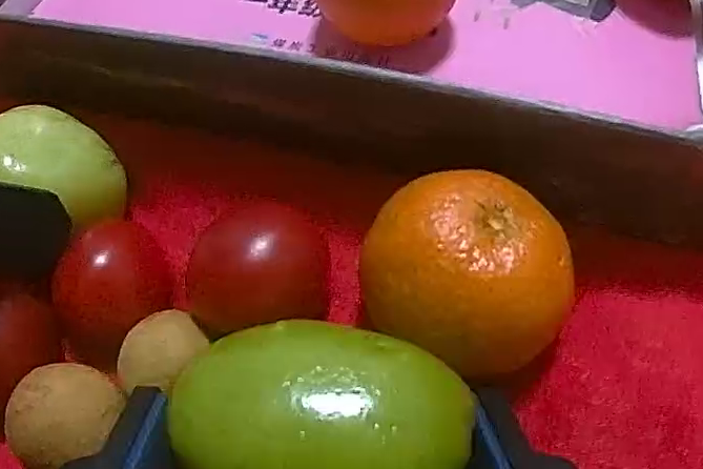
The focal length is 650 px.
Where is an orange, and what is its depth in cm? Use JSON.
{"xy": [463, 253], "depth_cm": 11.2}
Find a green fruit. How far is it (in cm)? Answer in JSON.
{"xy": [329, 440], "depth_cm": 9.4}
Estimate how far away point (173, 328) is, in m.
0.129
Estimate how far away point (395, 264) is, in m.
0.118
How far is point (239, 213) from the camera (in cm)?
13.4
